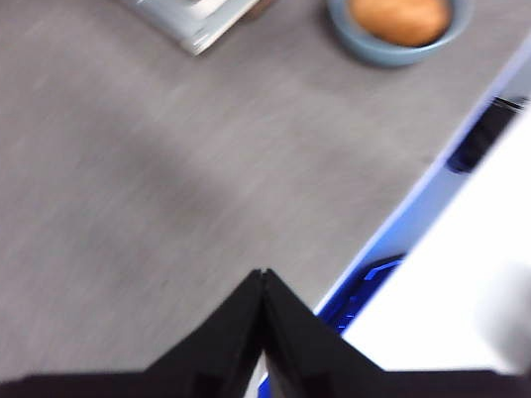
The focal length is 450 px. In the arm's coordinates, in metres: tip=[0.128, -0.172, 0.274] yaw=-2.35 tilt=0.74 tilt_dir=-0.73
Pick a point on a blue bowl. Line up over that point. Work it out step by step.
Blue bowl: pixel (389, 54)
Where the gripper would land: (279, 351)
Gap right in the image ≈ 0.107 m
Gap up in the image ≈ 0.257 m
Image right, in the arm's axes = (cos(yaw), sin(yaw)) = (cos(-2.35), sin(-2.35)) = (-0.703, -0.711)
Image up, in the arm's axes = (-sin(yaw), cos(yaw)) = (0.711, -0.703)
Move = gap right · image right + gap up · image up = 0.107 · (-0.703, -0.711) + 0.257 · (0.711, -0.703) = (0.108, -0.257) m
Goal = tip + move = (0.128, -0.172) + (0.108, -0.257) = (0.236, -0.429) m
Distance to move = √(0.108² + (-0.257)²) = 0.279 m
Lined up before moving (within 0.02 m)? 0.279 ≥ 0.02, so no
